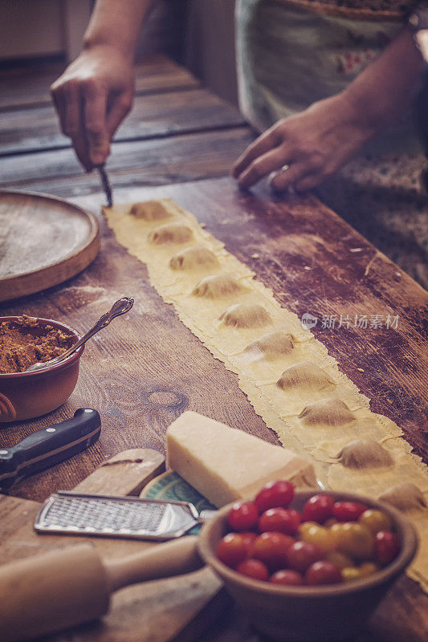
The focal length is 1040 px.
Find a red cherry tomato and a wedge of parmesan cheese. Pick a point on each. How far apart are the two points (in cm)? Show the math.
Red cherry tomato: pixel (279, 521), depth ~ 81.1 cm
Wedge of parmesan cheese: pixel (229, 460), depth ~ 95.3 cm
Offset in the image plane ~ 4.7 cm
Depth offset = 95.3 - 81.1 = 14.2 cm
Straight-line distance = sqrt(offset in the image plane**2 + depth offset**2) = sqrt(4.7**2 + 14.2**2) = 15.0 cm
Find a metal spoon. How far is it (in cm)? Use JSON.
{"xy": [95, 328], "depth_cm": 109.5}
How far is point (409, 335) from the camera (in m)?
1.265
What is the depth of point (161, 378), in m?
1.177
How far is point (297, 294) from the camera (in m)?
1.387
